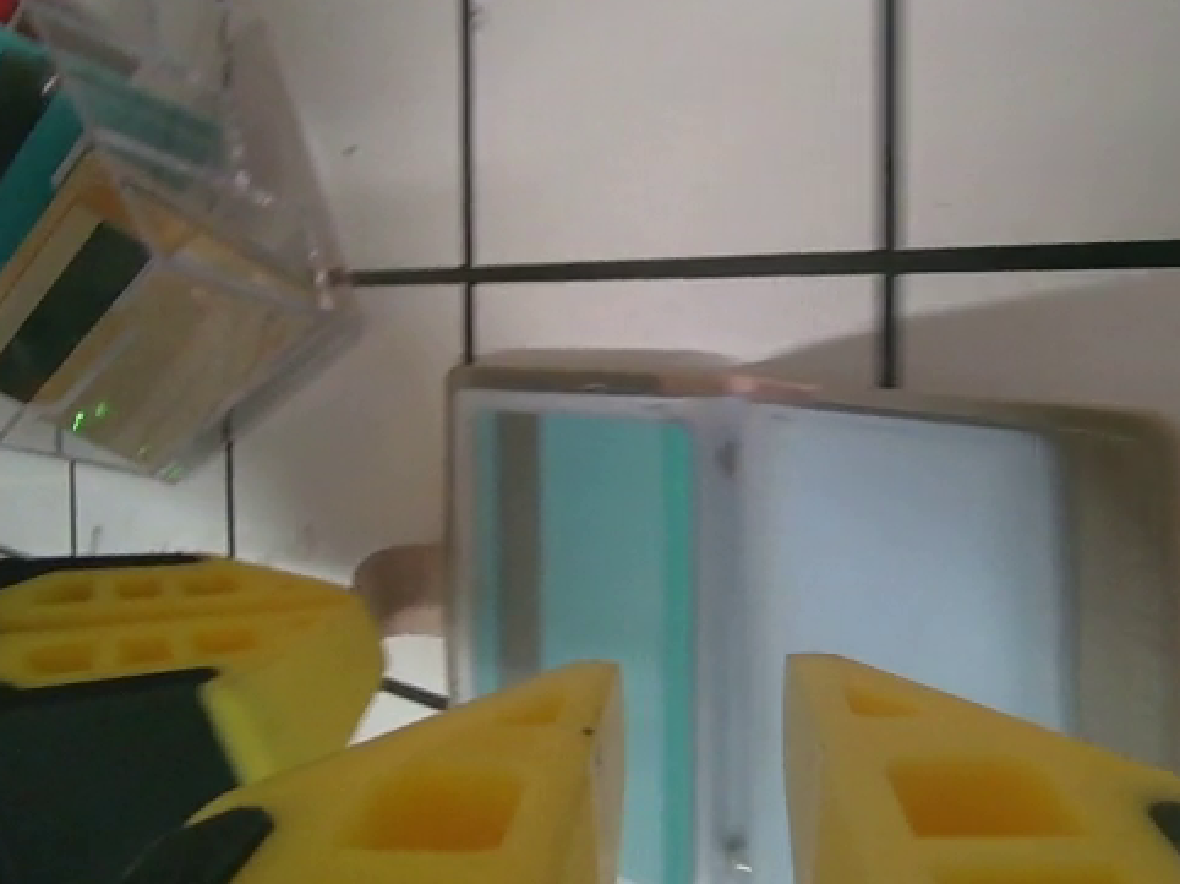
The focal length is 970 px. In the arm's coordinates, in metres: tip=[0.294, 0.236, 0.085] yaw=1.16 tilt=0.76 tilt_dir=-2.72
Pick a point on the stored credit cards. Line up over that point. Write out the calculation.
Stored credit cards: pixel (47, 280)
Going straight down, the gripper lands at: (954, 579)
Error right in the picture ~ -0.203 m
Error up in the picture ~ 0.057 m
Picture right, in the arm's axes = (cos(yaw), sin(yaw)) = (cos(1.16), sin(1.16)) = (0.399, 0.917)
Picture up, in the arm's axes = (-sin(yaw), cos(yaw)) = (-0.917, 0.399)
Move = error right * picture right + error up * picture up = -0.203 * (0.399, 0.917) + 0.057 * (-0.917, 0.399) = (-0.133, -0.163) m
New position = tip + move = (0.294, 0.236) + (-0.133, -0.163) = (0.161, 0.073) m
Length of the move = sqrt((-0.133)**2 + (-0.163)**2) = 0.210 m
Lined up before moving (within 0.02 m)? 0.210 >= 0.02, so no
